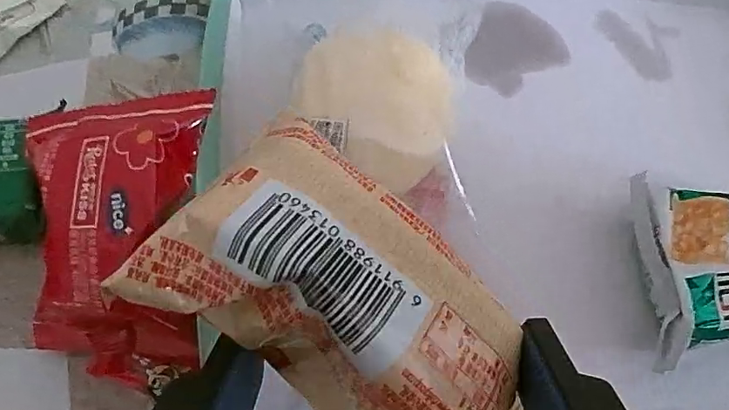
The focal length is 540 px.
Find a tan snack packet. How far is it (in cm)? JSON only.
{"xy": [297, 256], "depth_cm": 9.2}
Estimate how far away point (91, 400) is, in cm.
15.5
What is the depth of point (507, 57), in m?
0.210
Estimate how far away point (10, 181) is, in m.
0.156
